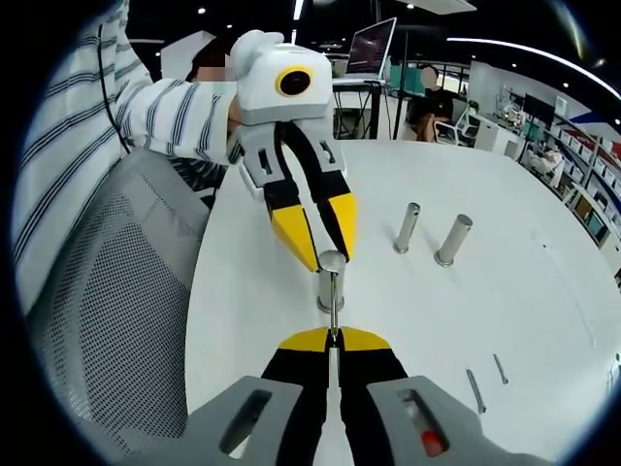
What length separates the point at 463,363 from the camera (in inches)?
5.08

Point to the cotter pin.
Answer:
(332, 309)

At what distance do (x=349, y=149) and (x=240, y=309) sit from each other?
42.4cm

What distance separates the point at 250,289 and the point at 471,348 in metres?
0.229

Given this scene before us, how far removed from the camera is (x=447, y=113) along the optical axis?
161.6 centimetres

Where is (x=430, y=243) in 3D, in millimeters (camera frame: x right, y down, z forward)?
(137, 7, 239)

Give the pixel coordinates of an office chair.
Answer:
[117, 321]

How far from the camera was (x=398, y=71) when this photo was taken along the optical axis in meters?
1.220

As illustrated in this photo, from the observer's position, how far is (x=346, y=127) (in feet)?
7.447

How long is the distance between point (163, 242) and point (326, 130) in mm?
232

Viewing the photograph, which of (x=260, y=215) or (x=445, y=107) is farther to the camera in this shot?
(x=445, y=107)

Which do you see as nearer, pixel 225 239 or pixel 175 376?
pixel 175 376

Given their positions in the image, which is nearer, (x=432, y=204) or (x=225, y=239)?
(x=225, y=239)

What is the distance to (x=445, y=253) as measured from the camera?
205 millimetres

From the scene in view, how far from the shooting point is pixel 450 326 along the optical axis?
0.520 ft

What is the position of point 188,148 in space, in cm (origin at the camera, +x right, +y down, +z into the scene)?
(-16.6, -11.0, 19.6)

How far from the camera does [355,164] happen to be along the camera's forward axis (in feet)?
1.299

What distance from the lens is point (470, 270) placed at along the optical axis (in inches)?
8.07

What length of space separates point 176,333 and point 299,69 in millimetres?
275
